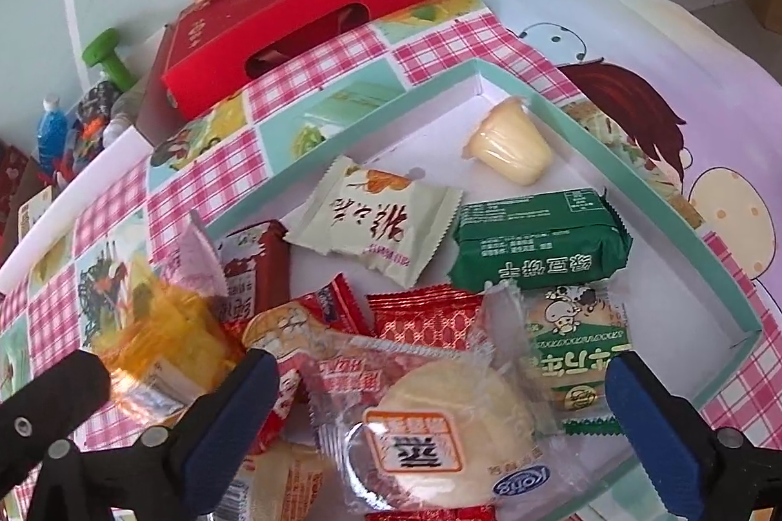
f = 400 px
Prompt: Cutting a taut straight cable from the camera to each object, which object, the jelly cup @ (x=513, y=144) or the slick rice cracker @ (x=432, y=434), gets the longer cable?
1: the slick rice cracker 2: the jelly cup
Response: 2

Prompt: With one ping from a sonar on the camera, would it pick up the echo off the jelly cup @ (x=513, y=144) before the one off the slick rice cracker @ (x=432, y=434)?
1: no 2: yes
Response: 1

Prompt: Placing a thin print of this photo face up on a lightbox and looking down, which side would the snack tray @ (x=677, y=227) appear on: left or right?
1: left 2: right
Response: 2

